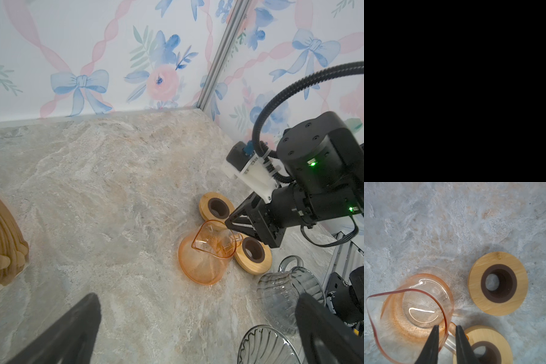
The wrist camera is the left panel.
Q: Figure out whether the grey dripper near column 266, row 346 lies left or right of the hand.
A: Easy: right.
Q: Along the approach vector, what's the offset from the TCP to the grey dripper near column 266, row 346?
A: 113 mm in the pointing direction.
